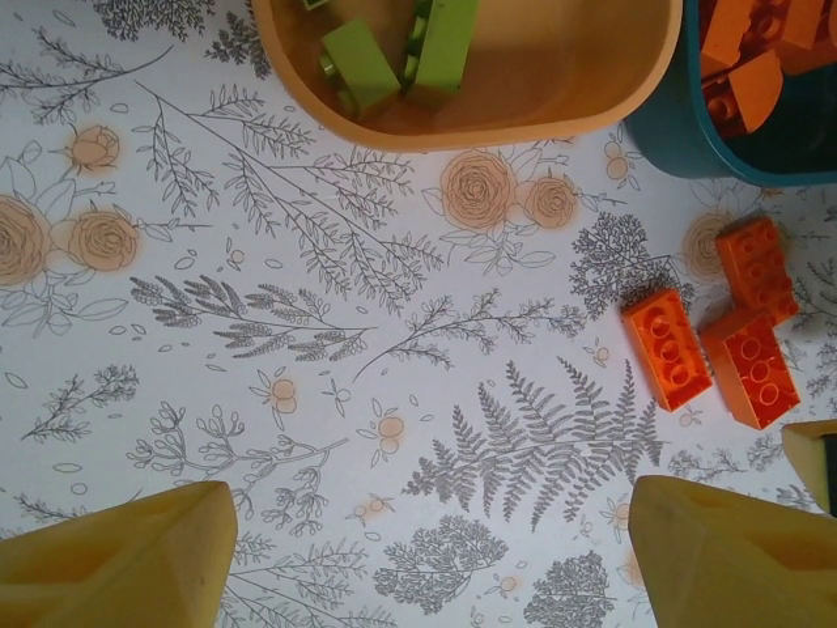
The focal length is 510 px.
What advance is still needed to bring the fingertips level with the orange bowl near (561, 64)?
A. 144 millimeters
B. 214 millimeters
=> B. 214 millimeters
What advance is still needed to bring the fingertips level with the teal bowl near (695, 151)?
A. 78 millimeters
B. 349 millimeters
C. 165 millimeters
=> C. 165 millimeters
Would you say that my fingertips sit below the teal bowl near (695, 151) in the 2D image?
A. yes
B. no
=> A. yes
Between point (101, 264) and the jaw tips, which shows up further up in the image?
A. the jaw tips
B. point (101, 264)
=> B. point (101, 264)
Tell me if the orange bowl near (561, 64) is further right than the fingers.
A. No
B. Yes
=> B. Yes
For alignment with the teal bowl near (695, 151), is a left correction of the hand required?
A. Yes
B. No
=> B. No
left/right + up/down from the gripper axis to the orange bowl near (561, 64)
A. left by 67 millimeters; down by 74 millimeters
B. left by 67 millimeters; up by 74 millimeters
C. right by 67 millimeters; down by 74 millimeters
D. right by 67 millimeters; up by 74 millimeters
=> D. right by 67 millimeters; up by 74 millimeters
